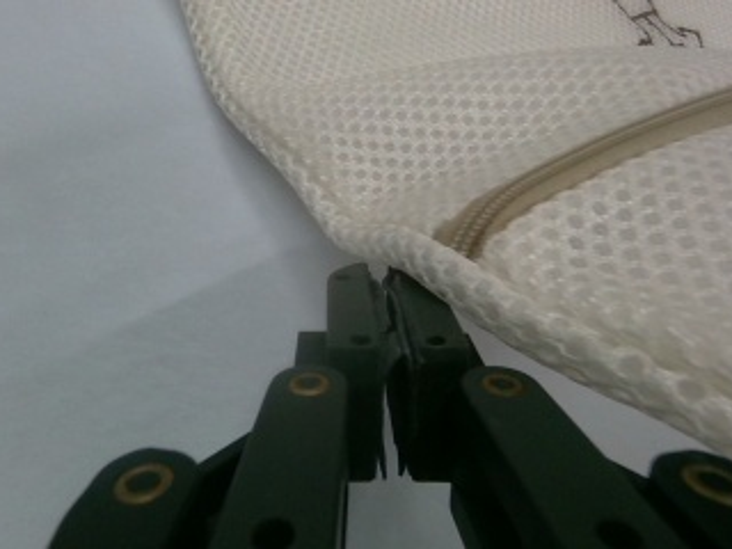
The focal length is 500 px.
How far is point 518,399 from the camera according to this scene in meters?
0.069

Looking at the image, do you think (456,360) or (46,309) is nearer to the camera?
(456,360)

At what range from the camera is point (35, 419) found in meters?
0.102

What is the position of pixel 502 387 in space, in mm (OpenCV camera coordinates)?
(19, 16, 73)

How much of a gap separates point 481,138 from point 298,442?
0.309 ft

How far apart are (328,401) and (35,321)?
0.084 m

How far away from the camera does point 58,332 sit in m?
0.110

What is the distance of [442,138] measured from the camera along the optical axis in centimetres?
12.6

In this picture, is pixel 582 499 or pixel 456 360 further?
pixel 456 360

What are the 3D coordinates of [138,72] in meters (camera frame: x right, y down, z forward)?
(-0.068, -0.060, 0.143)

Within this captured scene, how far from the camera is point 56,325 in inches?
4.34

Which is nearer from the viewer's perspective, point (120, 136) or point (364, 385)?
point (364, 385)

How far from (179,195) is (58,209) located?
30 mm

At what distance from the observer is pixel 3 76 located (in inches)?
5.07

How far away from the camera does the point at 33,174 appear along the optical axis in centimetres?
12.1

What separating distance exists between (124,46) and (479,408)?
14.6cm

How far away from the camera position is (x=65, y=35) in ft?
0.458

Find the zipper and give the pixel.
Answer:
(634, 131)
